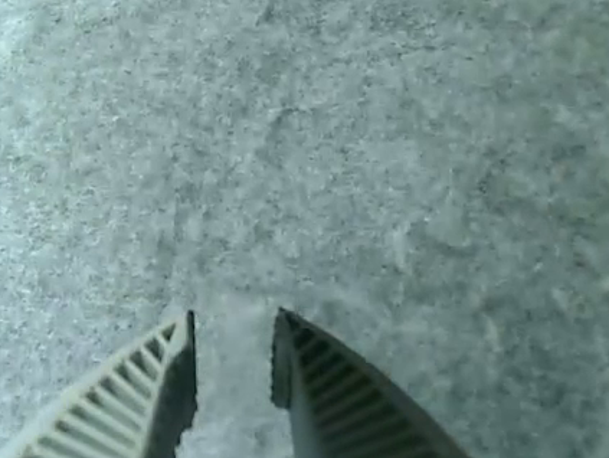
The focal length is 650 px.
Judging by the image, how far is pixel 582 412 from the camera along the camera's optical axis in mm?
164

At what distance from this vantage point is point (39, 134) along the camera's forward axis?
0.18m

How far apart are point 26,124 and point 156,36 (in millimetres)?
45

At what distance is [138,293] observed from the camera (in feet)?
0.56

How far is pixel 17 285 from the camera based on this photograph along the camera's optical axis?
0.17m

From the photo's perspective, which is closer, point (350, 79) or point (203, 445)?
point (203, 445)

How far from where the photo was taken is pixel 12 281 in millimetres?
172

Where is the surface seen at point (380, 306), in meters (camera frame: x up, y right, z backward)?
(-0.020, 0.019, -0.169)

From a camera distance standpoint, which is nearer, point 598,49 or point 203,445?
point 203,445

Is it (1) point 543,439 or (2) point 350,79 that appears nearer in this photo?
(1) point 543,439

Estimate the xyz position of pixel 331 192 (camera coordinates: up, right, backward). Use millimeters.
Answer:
(10, 7, -176)

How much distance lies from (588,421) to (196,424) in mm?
95

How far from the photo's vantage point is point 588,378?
0.17 metres

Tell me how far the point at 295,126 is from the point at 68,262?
7.3 cm

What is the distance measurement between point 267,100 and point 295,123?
0.01 metres

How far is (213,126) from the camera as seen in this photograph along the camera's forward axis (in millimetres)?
181

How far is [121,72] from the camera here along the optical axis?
0.18 m

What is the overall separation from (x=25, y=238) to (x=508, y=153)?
0.437 feet

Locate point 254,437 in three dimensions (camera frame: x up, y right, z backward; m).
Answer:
(-0.052, -0.013, -0.162)

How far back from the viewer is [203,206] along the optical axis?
0.18 metres
